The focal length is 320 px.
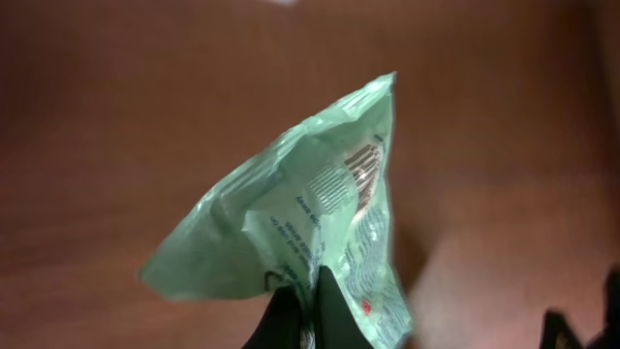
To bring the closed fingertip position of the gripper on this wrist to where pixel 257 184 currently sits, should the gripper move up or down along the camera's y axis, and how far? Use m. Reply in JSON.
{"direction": "up", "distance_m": 0.031}

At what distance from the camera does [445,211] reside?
1.618 feet

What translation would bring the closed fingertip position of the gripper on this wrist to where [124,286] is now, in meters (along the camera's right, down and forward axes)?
(-0.181, 0.075, 0.209)

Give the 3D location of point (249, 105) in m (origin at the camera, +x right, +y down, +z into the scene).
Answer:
(-0.076, -0.086, 0.389)

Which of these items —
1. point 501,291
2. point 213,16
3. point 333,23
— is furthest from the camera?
point 501,291

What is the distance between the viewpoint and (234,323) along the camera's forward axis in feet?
1.114

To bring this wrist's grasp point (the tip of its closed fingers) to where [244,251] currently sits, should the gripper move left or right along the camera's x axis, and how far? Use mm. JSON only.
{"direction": "left", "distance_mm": 18}

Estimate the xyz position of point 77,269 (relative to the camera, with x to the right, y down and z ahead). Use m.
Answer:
(-0.219, 0.088, 0.291)

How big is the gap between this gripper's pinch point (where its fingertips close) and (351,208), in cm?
2.8

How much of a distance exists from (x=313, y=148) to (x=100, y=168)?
0.306 metres

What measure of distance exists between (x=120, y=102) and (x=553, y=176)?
0.763 meters

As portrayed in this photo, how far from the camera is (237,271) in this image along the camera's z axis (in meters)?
0.092

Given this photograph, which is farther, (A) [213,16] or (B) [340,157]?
(A) [213,16]

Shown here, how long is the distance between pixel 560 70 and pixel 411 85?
0.469 m

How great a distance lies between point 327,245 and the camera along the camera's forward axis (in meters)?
0.092

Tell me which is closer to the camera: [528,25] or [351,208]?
[351,208]

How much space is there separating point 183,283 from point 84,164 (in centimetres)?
28.6

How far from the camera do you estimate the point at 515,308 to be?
52.5 centimetres

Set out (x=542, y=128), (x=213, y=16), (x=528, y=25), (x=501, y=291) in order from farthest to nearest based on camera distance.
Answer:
(x=528, y=25)
(x=542, y=128)
(x=501, y=291)
(x=213, y=16)

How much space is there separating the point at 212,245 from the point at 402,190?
16.10 inches

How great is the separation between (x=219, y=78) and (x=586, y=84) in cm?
87.0

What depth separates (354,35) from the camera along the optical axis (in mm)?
475

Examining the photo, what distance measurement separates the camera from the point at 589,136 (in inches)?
28.30

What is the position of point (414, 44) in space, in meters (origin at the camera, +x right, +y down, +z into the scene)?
(0.174, -0.221, 0.527)

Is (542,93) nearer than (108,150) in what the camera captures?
No

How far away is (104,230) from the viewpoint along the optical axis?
30.5 centimetres

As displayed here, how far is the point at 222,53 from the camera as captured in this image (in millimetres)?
384
